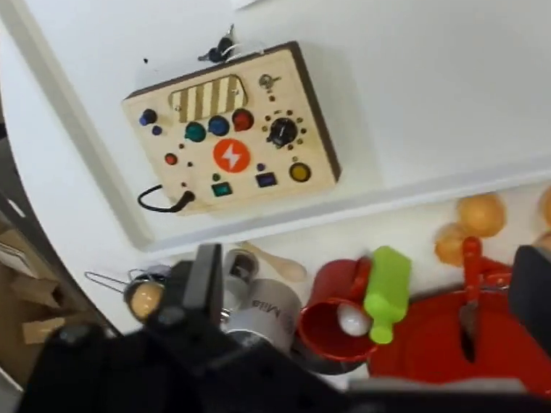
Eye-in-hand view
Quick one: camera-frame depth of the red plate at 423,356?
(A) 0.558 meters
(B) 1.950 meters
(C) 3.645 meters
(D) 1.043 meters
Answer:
A
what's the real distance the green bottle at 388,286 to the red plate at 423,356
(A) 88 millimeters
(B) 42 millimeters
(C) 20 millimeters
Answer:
A
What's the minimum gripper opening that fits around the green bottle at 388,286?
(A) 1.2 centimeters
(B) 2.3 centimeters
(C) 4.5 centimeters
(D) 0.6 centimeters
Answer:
C
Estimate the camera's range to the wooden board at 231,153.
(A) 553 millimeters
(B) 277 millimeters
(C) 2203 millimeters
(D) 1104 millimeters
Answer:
A
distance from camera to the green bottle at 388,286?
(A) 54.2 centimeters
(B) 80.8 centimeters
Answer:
A
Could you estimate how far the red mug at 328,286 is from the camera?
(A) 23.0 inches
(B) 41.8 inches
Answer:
A
